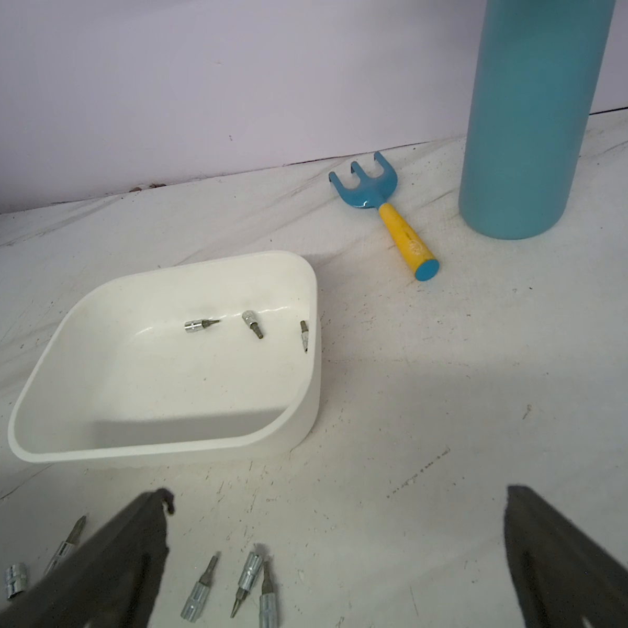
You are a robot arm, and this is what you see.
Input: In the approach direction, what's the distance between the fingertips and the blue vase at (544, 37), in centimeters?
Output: The approach depth from the fingertips to the blue vase at (544, 37) is about 21.7 cm.
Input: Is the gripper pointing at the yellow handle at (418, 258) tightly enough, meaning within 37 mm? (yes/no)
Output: no
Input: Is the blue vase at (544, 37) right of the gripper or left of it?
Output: With the gripper as reference, the blue vase at (544, 37) sits to the right.
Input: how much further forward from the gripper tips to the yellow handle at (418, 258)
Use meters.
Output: Along the gripper's pointing direction, the yellow handle at (418, 258) lies ahead of the fingertips by 0.253 m.
